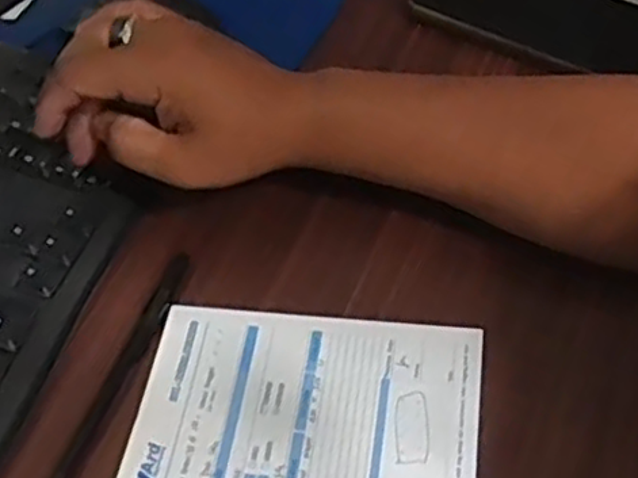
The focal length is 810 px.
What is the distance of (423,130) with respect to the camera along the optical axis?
416mm

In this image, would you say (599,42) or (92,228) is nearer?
(92,228)

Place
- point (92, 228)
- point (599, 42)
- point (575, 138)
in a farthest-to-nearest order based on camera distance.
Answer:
point (599, 42) > point (92, 228) > point (575, 138)

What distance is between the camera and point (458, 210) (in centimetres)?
44.4

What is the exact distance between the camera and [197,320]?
1.436 ft

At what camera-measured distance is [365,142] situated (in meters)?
0.42

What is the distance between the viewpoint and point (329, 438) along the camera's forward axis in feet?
1.30

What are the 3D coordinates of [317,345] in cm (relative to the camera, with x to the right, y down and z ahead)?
(0.1, 5.4, 42.3)

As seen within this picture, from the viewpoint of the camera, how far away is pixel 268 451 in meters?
0.40

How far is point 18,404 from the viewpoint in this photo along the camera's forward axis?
0.41 m

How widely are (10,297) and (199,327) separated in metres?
0.09

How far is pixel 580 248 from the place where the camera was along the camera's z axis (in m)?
0.41

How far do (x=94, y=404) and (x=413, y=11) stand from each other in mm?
315

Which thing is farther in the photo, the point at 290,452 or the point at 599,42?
the point at 599,42

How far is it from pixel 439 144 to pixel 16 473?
0.823 feet

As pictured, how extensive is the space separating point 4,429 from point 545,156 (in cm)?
28.7

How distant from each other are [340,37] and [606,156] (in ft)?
0.86

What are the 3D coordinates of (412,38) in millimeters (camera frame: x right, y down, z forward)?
(65, -139, 549)

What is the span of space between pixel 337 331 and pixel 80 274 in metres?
0.14

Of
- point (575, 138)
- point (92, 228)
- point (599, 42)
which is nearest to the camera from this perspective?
point (575, 138)

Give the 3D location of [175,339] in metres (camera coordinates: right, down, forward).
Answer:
(-0.071, 0.050, 0.433)

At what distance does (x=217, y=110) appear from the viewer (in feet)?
1.37

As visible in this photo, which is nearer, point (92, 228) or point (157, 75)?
point (157, 75)
